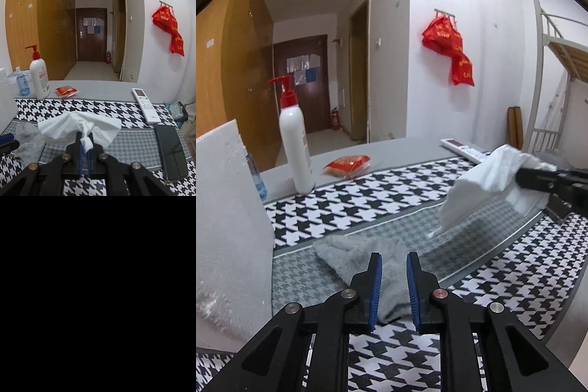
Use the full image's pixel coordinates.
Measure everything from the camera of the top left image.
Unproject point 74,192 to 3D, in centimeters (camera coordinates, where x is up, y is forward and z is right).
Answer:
(-16.2, 12.8, -3.5)

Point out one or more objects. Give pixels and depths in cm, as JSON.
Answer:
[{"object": "white cloth", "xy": [80, 125], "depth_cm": 11.8}, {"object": "phone", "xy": [171, 149], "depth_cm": 19.2}, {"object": "sock", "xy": [28, 142], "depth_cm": 19.2}, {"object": "pump bottle", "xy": [39, 80], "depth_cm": 31.7}, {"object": "remote", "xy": [145, 105], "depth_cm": 32.5}]

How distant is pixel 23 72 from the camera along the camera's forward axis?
1.23 meters

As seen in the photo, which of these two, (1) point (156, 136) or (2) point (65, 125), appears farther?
(1) point (156, 136)

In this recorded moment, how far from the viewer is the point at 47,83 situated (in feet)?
1.21

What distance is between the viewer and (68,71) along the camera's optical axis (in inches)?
106.20

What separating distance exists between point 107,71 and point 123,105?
2654 mm

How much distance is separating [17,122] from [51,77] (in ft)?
5.06

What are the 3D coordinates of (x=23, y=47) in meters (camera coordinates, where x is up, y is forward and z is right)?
(0.750, 1.111, -1.003)

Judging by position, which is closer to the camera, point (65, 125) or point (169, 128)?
point (65, 125)

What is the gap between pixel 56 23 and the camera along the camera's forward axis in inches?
60.04

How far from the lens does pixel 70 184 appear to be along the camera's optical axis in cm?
13.9

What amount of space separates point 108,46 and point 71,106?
3.64 m

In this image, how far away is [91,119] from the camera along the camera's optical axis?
0.13 metres

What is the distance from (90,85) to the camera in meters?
0.46

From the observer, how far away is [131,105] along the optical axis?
1.165ft

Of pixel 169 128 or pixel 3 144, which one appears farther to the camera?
pixel 169 128

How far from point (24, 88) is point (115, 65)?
2.73 m
